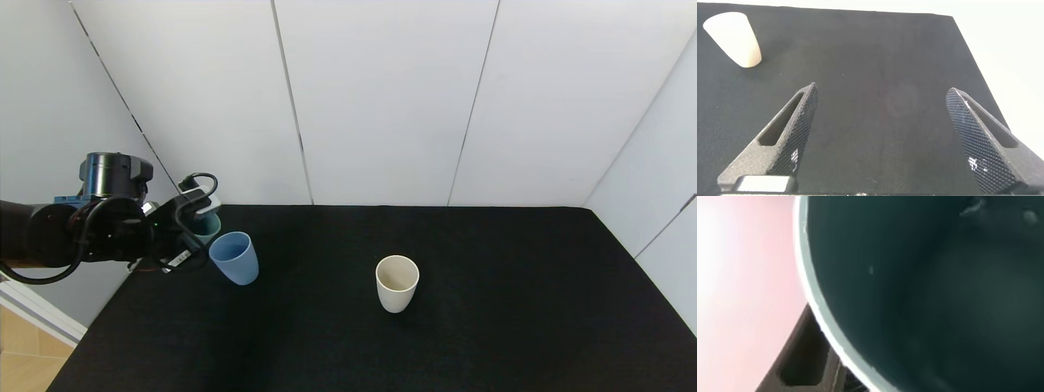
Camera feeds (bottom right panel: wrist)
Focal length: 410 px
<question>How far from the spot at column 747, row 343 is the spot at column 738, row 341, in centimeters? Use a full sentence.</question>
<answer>The distance from the spot at column 738, row 341 to the spot at column 747, row 343 is 0.7 centimeters.</answer>
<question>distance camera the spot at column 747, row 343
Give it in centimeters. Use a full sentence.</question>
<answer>The camera is separated from the spot at column 747, row 343 by 33.7 centimeters.</answer>
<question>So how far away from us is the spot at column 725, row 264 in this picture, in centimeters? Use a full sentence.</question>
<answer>The distance between the lens and the spot at column 725, row 264 is 35.2 centimeters.</answer>
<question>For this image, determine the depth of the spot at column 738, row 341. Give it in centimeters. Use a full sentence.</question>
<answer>The spot at column 738, row 341 appears at a camera distance of 33.6 centimeters.</answer>
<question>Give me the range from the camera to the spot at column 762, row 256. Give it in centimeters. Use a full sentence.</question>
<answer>The depth of the spot at column 762, row 256 is 36.5 centimeters.</answer>
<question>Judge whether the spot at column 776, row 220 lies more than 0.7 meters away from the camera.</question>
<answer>no</answer>
